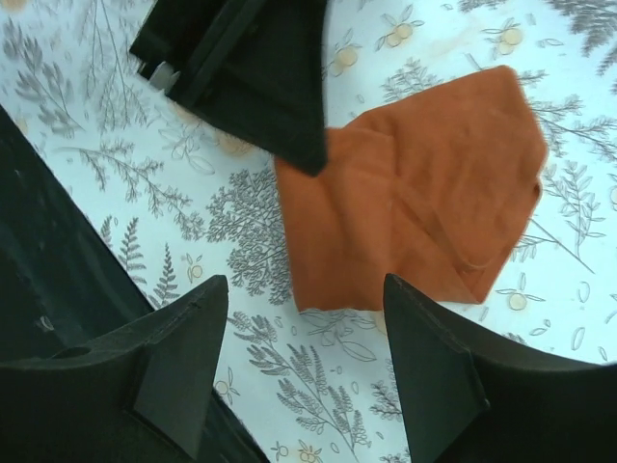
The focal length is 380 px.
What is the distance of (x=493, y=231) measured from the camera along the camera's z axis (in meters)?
0.20

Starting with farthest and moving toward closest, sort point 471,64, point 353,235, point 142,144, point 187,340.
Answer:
point 142,144, point 471,64, point 353,235, point 187,340

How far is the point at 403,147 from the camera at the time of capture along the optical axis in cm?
20.8

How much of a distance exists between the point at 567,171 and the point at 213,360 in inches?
8.05

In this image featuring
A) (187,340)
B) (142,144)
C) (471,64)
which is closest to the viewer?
(187,340)

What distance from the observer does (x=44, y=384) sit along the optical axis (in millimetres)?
47

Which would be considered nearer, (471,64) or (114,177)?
(471,64)

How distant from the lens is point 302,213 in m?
0.19

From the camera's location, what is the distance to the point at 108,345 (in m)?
0.08

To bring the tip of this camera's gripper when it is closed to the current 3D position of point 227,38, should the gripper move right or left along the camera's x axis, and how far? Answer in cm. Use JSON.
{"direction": "left", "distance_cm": 2.7}

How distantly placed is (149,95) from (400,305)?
0.22 m

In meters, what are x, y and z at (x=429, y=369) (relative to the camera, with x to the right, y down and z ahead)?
(0.030, 0.033, 0.094)

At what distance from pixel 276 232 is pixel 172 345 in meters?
0.15

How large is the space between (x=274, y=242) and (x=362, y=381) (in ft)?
0.32

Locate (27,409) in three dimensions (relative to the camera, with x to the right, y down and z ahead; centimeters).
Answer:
(-3.7, 2.3, 4.9)

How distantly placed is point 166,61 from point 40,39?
22.8 cm

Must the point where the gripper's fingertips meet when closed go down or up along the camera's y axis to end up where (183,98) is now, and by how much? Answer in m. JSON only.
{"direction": "up", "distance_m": 0.070}

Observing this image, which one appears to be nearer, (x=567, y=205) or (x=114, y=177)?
(x=567, y=205)

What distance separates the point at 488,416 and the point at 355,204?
134 millimetres

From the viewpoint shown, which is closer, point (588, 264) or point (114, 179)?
point (588, 264)

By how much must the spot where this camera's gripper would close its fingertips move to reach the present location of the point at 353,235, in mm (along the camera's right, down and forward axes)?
(23, -19, 39)

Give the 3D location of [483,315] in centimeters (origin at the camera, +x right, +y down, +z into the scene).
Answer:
(9.6, 4.4, 20.7)

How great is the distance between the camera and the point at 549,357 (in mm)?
72

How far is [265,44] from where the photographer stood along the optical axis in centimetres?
14.6

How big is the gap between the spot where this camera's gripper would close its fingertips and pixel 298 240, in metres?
0.05

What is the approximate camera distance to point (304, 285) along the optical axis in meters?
0.20

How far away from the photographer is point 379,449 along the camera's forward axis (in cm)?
21.3
